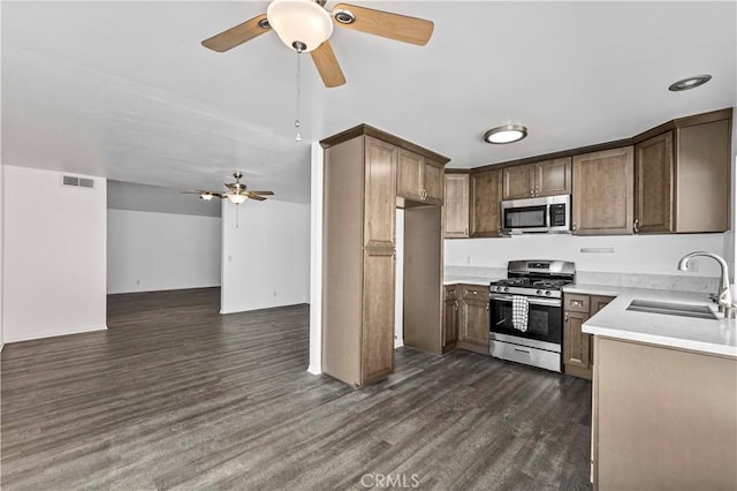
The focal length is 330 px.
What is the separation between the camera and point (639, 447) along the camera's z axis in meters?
1.68

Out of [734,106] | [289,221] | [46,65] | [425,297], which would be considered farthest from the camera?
[289,221]

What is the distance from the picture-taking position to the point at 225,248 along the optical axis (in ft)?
23.0

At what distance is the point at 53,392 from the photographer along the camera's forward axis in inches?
123

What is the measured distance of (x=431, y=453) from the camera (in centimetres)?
225

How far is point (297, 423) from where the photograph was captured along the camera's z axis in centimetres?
263

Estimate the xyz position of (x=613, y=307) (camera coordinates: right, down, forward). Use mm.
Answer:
(1702, 428, 2318)

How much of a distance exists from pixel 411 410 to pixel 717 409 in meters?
1.91

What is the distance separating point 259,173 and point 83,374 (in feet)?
10.6

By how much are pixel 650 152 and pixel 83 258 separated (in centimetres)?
755

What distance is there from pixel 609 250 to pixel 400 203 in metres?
2.49

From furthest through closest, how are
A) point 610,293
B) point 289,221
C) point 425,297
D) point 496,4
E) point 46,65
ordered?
point 289,221 → point 425,297 → point 610,293 → point 46,65 → point 496,4

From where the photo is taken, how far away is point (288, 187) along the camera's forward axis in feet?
20.5

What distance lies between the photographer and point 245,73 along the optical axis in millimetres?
2193

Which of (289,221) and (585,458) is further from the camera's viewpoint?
(289,221)

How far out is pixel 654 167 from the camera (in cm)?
315

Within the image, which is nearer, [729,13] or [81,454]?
[729,13]

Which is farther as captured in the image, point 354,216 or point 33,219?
point 33,219

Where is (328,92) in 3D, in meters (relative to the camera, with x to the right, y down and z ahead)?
(-0.29, -1.12, 2.45)

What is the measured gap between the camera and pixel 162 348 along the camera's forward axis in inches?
178

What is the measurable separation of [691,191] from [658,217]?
32 centimetres

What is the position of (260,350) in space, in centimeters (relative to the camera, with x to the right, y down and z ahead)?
(-144, 141, 446)

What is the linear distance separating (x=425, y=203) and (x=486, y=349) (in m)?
2.02
